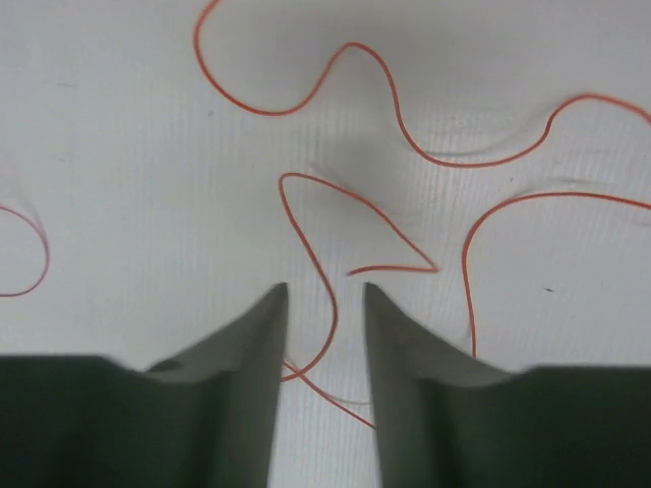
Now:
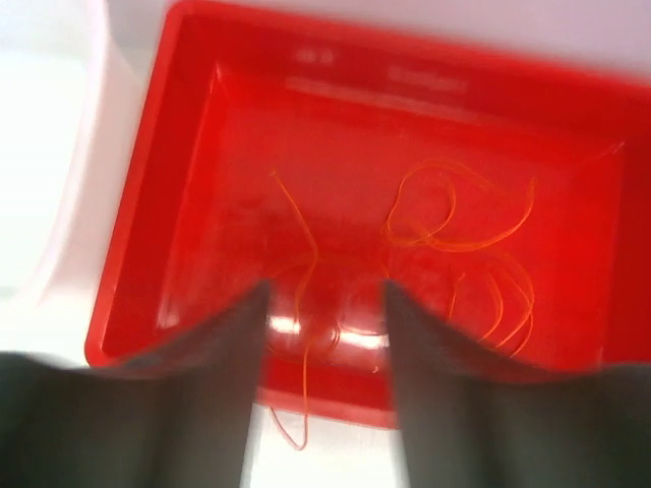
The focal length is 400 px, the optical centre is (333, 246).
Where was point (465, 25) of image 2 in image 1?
out of view
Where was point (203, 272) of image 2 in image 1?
out of view
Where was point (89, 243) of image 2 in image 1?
out of view
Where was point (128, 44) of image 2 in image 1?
out of view
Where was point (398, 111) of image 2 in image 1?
out of view
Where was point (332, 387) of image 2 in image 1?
out of view
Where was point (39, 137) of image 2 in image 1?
out of view
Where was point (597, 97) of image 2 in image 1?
out of view
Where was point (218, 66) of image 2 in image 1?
out of view
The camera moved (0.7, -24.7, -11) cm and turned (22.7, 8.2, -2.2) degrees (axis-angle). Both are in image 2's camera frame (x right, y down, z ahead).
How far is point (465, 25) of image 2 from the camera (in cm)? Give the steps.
In image 1: out of view, so can't triangulate
Estimated depth ≈ 30.8 cm
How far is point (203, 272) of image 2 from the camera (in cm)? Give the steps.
In image 1: out of view, so can't triangulate
Estimated depth ≈ 35.9 cm
